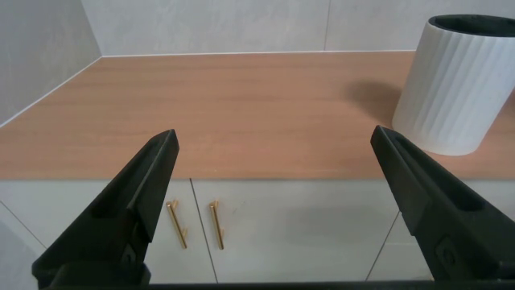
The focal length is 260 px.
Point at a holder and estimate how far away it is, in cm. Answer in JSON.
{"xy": [463, 80], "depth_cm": 37.5}
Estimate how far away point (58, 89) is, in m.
0.697
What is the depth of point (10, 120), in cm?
57.5
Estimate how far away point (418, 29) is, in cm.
83.3
